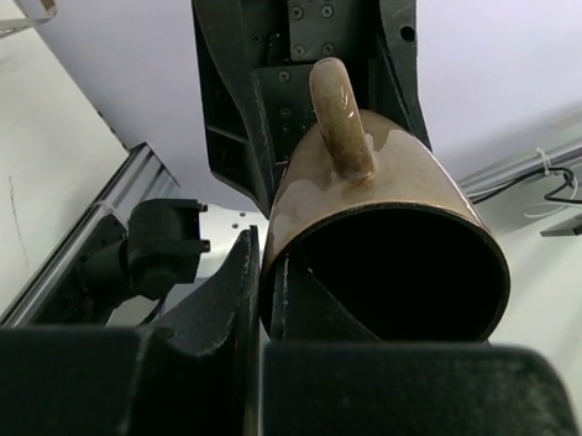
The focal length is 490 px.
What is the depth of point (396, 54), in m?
0.21
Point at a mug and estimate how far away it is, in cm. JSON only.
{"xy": [386, 230], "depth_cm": 16.1}
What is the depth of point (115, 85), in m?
0.72
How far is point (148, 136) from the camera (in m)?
0.77
